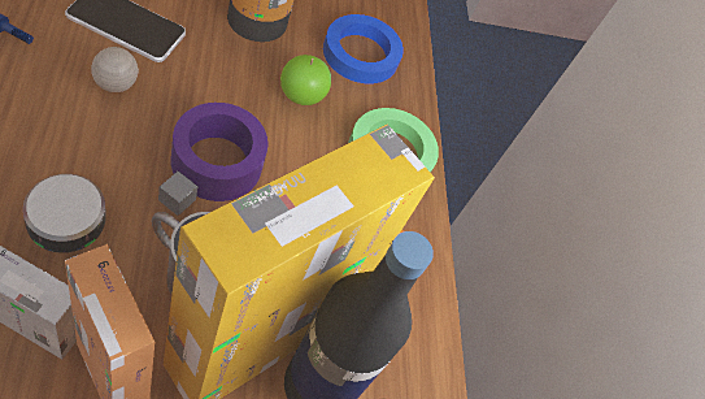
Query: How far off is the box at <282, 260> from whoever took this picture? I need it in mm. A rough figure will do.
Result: 499
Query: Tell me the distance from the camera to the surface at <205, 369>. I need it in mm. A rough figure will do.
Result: 598
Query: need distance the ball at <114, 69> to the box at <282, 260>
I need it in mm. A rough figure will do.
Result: 463
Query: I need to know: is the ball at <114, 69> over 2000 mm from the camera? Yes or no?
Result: no
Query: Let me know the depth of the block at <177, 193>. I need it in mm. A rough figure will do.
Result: 797
